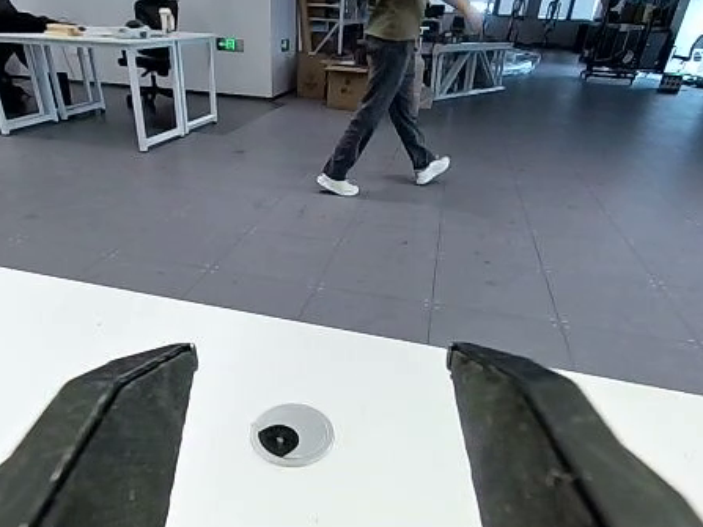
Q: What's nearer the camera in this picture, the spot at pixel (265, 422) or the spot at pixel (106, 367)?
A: spot at pixel (106, 367)
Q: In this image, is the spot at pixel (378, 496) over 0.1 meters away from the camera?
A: Yep.
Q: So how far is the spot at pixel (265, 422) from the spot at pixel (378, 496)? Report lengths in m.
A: 0.098
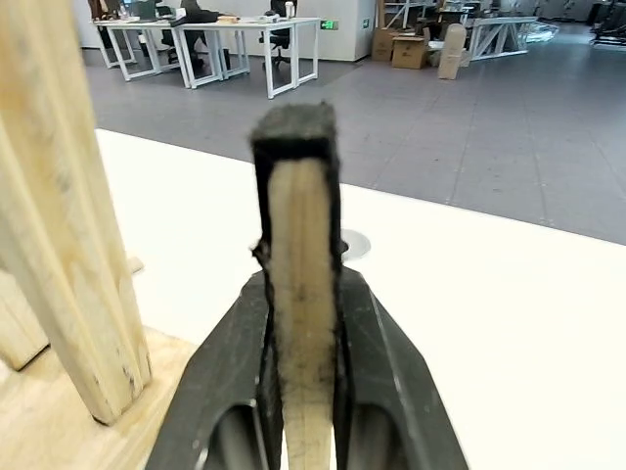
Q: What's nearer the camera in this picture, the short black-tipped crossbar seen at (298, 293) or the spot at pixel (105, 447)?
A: short black-tipped crossbar seen at (298, 293)
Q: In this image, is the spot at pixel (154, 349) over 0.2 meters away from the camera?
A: Yep.
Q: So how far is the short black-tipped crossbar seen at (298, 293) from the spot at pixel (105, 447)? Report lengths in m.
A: 0.215
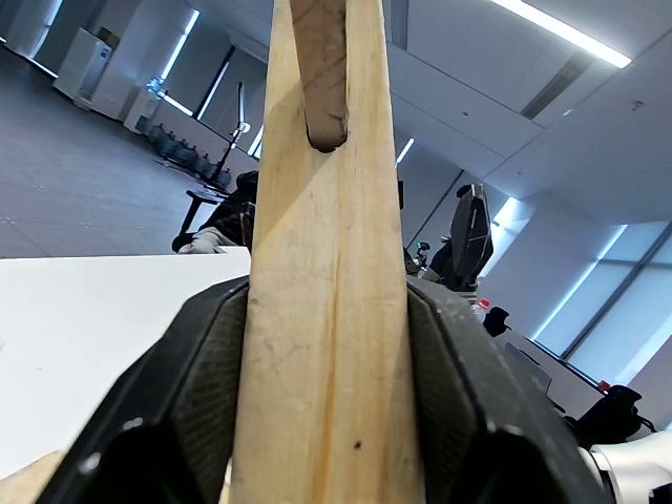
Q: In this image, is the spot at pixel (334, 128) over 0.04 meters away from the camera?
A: Yep.
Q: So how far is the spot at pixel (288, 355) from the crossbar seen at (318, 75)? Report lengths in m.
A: 0.069
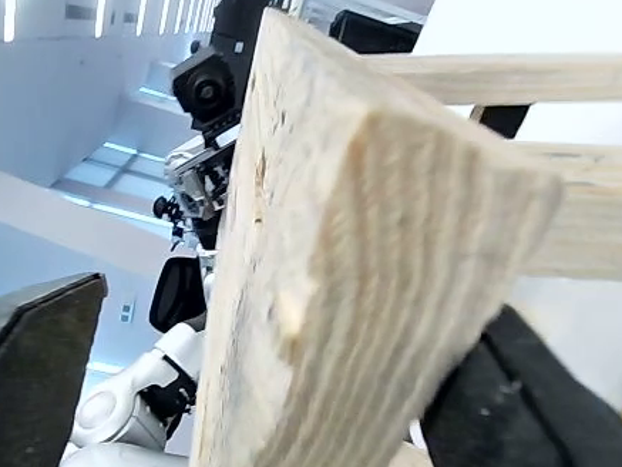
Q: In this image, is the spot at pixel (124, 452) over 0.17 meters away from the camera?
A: Yep.
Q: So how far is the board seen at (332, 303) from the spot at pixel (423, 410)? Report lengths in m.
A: 0.029
